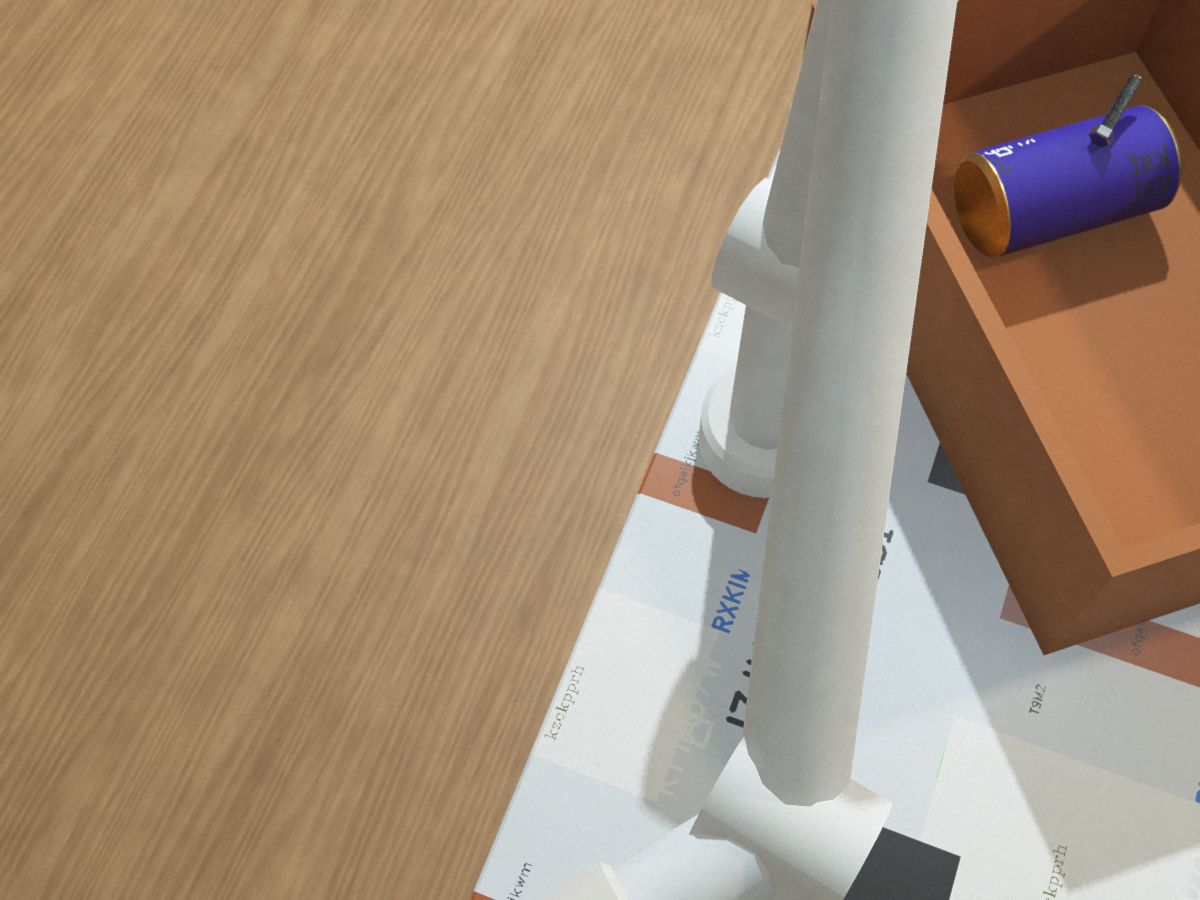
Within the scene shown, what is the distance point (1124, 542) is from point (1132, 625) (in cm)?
4.9

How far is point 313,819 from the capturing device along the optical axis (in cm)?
147.3

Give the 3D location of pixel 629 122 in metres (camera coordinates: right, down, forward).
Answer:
(0.039, -0.438, 1.876)

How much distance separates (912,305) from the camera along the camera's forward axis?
51.8cm

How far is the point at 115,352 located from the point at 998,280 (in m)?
1.198

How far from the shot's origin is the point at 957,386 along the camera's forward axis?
0.781 metres

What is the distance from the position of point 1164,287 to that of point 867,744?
354mm

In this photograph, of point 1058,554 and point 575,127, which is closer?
point 1058,554

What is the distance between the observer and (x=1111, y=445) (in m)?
0.827

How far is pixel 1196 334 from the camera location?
0.859m

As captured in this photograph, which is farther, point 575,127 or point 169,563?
point 575,127

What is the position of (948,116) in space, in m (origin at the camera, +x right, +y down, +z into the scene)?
(0.232, -0.222, 0.936)

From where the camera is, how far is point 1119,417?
835 mm

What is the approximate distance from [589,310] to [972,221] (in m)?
0.907

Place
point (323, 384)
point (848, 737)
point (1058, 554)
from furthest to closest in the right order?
point (323, 384) > point (1058, 554) > point (848, 737)

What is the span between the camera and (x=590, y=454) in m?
1.658

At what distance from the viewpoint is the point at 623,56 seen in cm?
192.7
